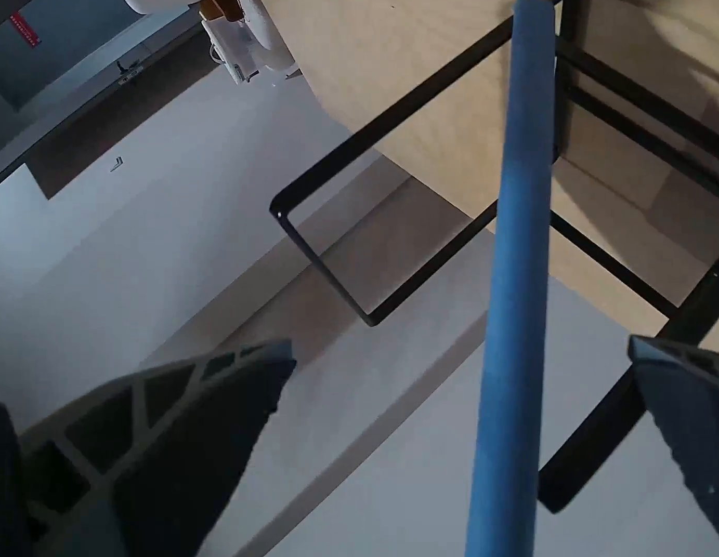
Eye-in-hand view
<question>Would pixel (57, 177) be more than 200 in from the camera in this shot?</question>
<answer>No</answer>
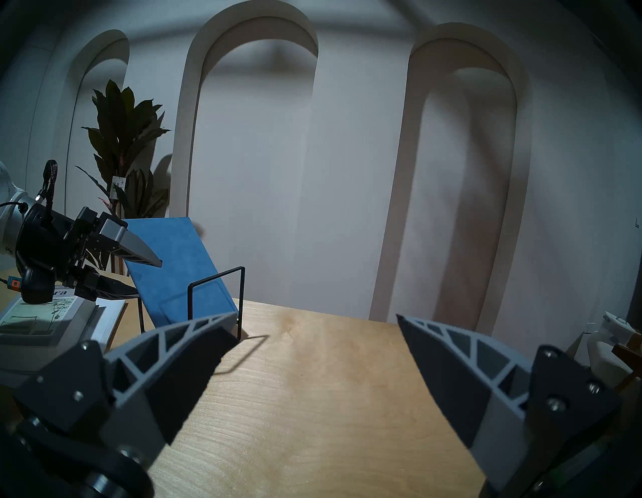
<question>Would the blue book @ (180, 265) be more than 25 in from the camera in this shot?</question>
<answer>No</answer>
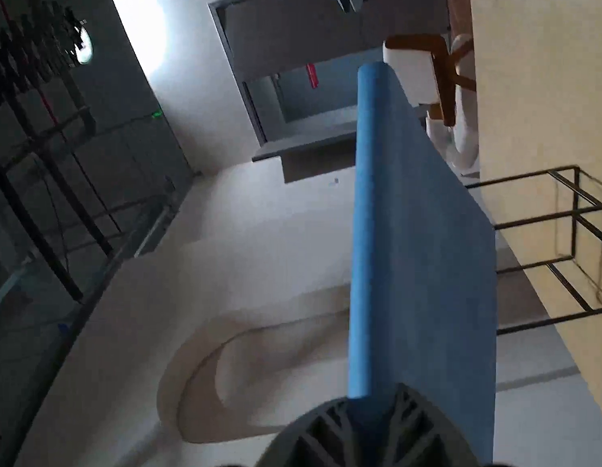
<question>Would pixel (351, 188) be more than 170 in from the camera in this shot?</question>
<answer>No</answer>
